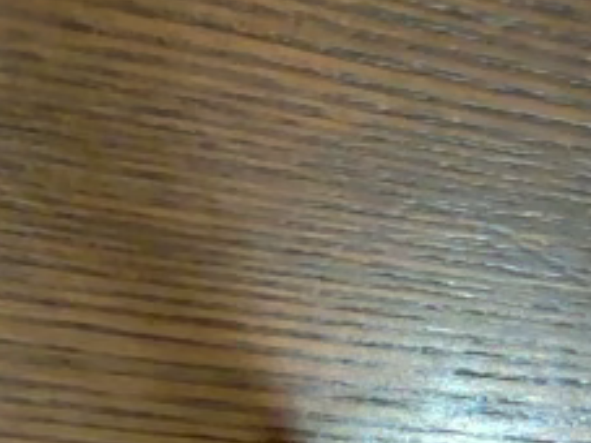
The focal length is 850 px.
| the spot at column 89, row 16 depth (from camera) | 7.1 cm |
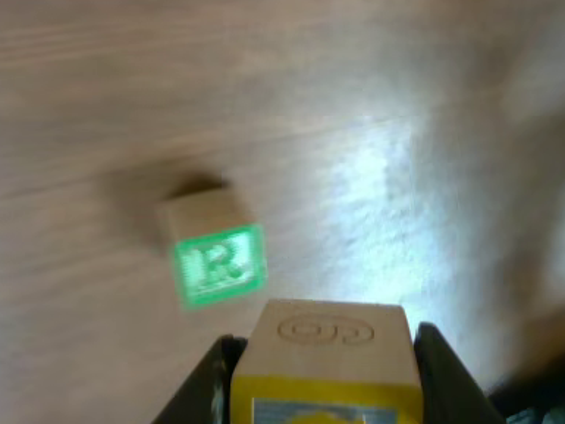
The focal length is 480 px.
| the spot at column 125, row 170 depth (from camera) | 18.1 cm |
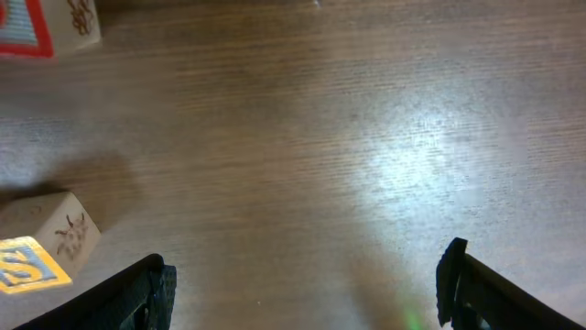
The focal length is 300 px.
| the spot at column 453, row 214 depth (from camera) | 18.3 cm |
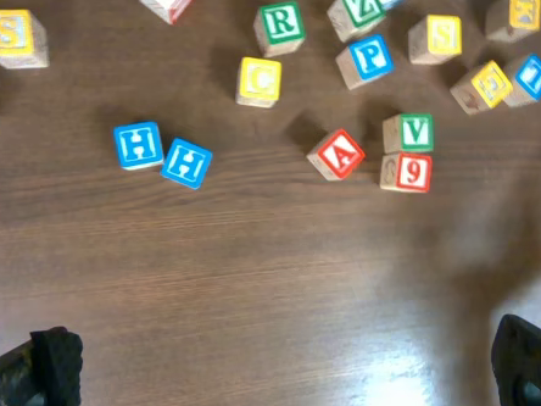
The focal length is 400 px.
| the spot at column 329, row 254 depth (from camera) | 35.4 cm |
